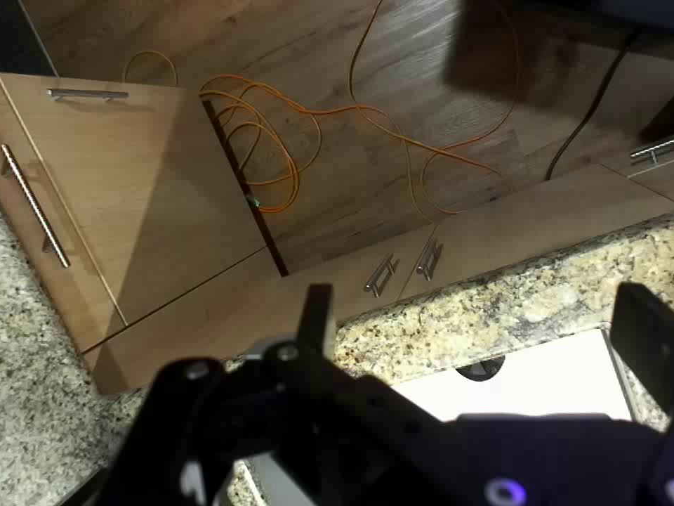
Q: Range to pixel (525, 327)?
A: 0.574 metres.
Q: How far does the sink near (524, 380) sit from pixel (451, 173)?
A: 0.758 metres.
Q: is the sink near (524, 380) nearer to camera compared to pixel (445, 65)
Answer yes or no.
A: Yes.
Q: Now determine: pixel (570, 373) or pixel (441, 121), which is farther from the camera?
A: Pixel (441, 121).
